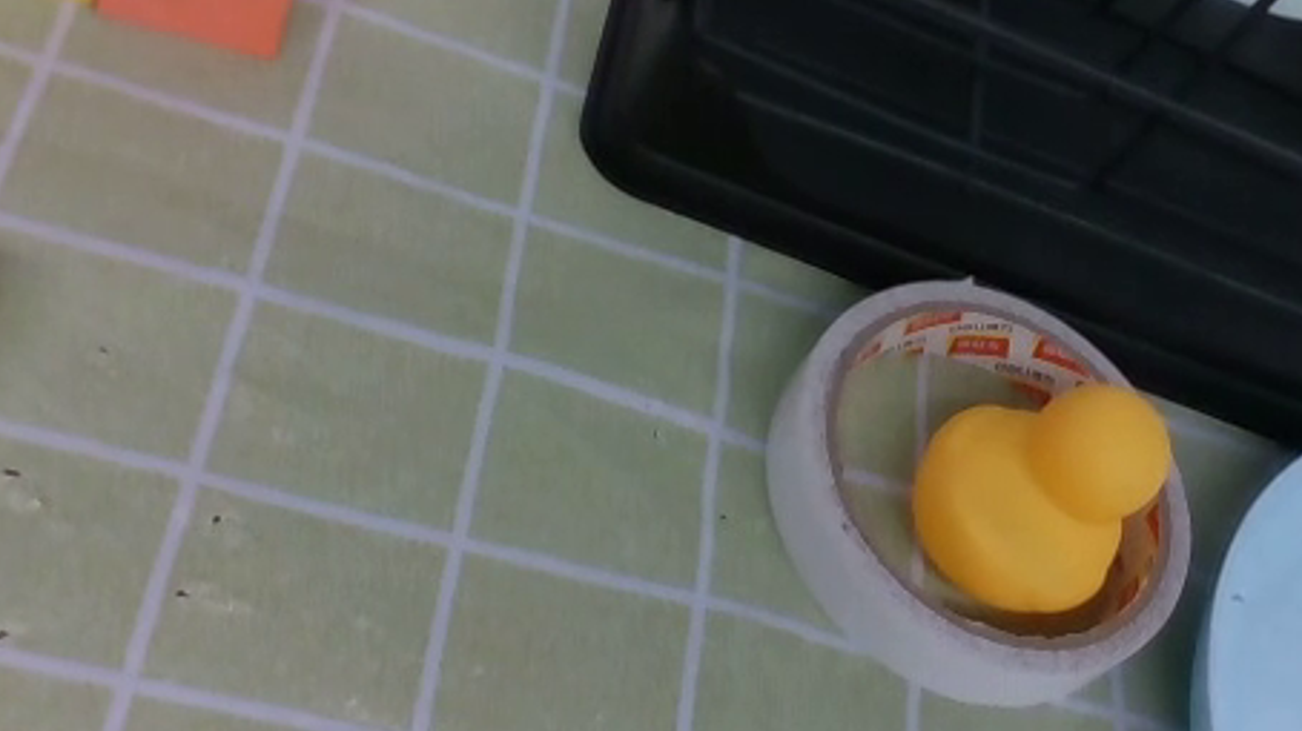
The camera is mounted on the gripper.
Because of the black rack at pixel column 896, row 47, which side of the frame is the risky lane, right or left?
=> Right
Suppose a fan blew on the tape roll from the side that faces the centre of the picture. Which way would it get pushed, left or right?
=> Right
